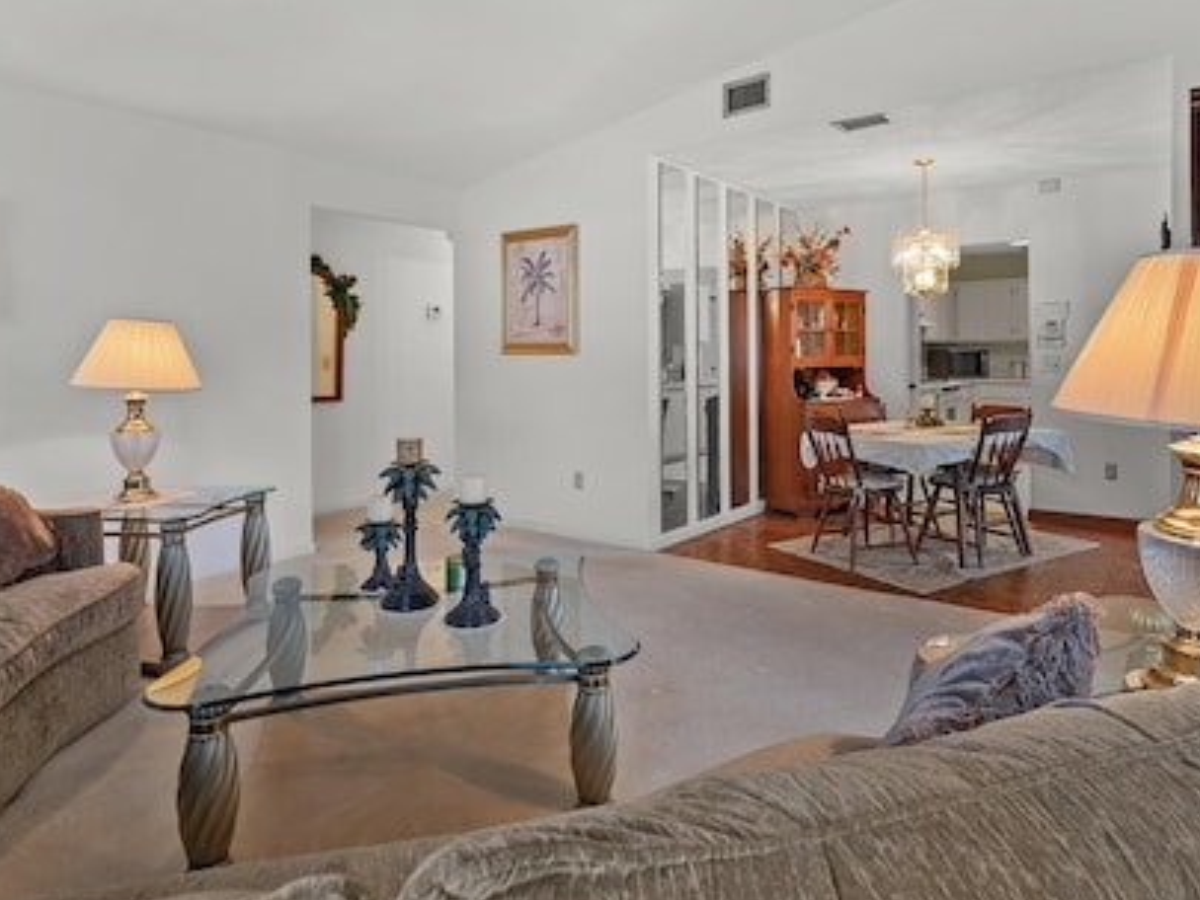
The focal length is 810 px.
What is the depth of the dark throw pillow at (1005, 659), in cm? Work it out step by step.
Edge pixels: (884, 739), (1094, 600)
True span ≈ 32.3 cm
Span in the image = √((1094 − 884)² + (739 − 600)²) = 252 px
Depth = focal length × true span / span in the image = 810 × 32.3 / 252 = 103.8 cm
